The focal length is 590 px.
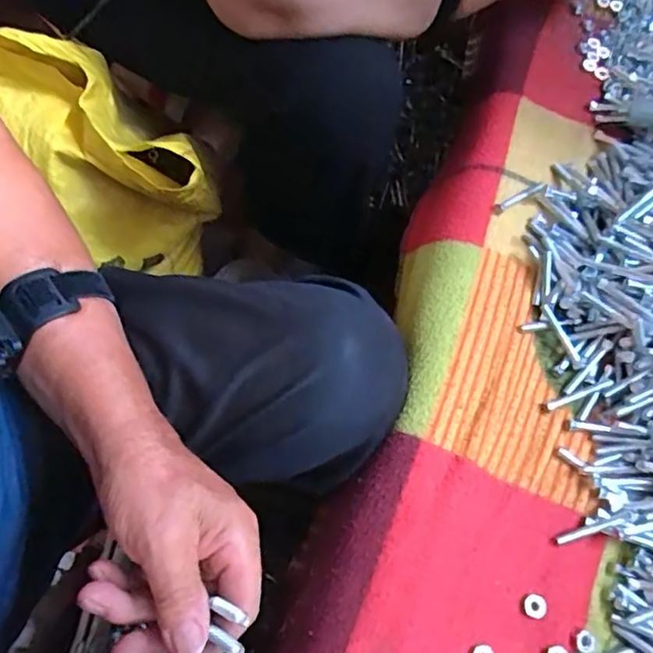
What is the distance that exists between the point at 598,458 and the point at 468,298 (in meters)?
0.16

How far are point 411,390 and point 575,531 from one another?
0.15 metres

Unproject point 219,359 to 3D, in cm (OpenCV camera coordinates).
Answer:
(-7.0, 2.2, 38.5)

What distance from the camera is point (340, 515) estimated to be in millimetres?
418

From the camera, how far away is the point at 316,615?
38.3cm

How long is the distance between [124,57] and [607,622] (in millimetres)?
743

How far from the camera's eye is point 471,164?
1.762ft

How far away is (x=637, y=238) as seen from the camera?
48.0 centimetres

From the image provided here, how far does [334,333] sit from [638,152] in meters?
0.36

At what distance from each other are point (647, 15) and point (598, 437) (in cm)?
46.8

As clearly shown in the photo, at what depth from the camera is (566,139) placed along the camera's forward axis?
1.833ft

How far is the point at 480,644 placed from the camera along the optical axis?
1.279ft

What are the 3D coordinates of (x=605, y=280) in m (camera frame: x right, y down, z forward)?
(0.225, -0.037, 0.477)

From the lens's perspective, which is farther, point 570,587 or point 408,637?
point 570,587

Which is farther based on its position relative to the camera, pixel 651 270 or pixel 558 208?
pixel 558 208

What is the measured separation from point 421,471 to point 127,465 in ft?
0.65

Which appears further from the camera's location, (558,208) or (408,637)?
(558,208)

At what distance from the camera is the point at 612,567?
42.3cm

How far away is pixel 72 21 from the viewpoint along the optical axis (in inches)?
27.04

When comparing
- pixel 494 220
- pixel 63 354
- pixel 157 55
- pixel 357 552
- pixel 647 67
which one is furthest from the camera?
pixel 157 55

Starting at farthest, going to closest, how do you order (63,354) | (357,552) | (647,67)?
(647,67), (357,552), (63,354)

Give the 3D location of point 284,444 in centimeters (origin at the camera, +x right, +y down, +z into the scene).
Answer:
(-2.9, 8.0, 39.8)

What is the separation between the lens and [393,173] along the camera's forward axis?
0.88 meters
